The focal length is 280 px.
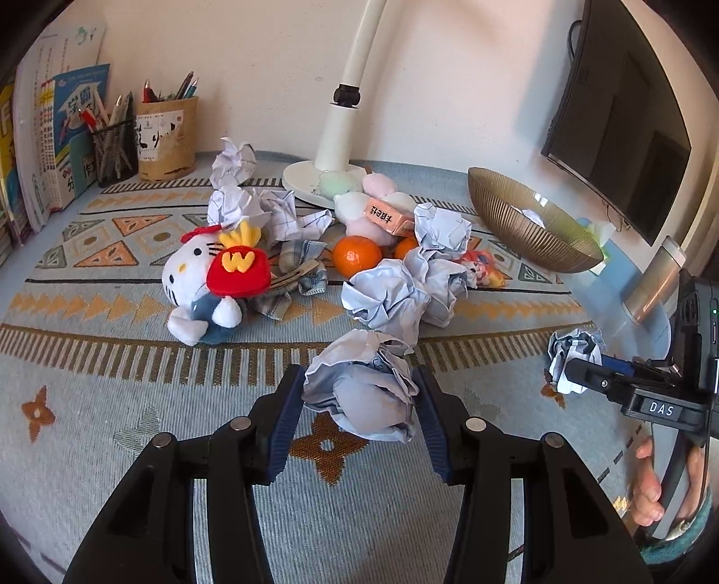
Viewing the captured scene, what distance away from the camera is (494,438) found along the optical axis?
0.215ft

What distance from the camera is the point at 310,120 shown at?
14.39 inches

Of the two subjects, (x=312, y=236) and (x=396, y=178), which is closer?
(x=312, y=236)

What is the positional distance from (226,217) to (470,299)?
22.5 cm

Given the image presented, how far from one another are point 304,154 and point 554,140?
44.7 cm

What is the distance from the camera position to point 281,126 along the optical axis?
362 millimetres

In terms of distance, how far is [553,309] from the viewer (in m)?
0.281

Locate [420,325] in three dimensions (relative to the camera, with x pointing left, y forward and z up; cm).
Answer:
(-5.0, 21.0, -2.0)

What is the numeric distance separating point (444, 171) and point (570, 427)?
469mm

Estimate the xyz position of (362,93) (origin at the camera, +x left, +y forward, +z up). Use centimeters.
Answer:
(-0.9, 34.6, 32.5)

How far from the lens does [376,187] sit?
11.51 inches

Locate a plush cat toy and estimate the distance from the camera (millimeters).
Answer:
(211, 283), 137 millimeters

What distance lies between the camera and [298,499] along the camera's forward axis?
10.5 centimetres

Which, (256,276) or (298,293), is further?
(298,293)

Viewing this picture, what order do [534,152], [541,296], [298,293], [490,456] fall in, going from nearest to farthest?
[490,456]
[298,293]
[541,296]
[534,152]

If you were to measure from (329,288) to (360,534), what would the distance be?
0.564 ft

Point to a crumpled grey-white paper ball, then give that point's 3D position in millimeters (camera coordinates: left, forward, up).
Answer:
[360,387], at (-1, 105, -34)

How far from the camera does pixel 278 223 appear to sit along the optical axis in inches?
8.84

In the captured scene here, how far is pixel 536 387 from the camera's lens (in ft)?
0.614
